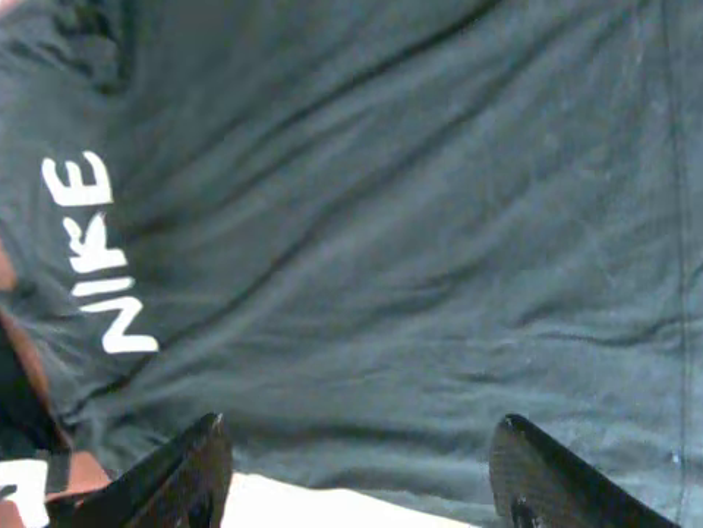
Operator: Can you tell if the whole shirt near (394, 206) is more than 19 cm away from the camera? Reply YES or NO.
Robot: YES
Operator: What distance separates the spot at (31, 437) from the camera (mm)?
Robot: 606
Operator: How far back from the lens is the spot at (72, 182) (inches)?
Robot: 19.0
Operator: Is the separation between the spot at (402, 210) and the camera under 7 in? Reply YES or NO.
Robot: NO
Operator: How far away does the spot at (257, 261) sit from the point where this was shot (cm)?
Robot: 39.6
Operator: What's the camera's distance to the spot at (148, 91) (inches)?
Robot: 15.9
